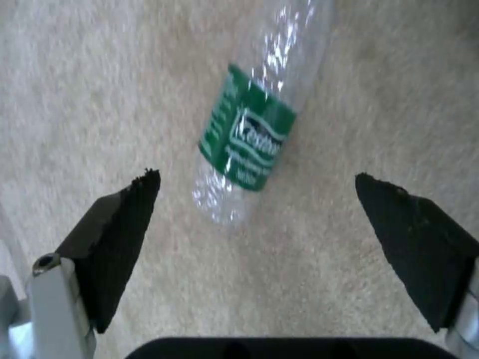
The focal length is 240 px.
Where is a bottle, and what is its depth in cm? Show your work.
Pixel: (249, 134)
Endpoints: (222, 87), (294, 119)
Span in the image = sqrt((294 - 222)**2 + (119 - 87)**2) = 79 px
Real span ~ 5.7 cm
Distance = focal length * real span / span in the image = 240 * 5.7 / 79 = 17.3 cm
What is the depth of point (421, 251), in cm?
8.1
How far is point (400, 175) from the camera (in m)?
0.196
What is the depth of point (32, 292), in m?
0.063
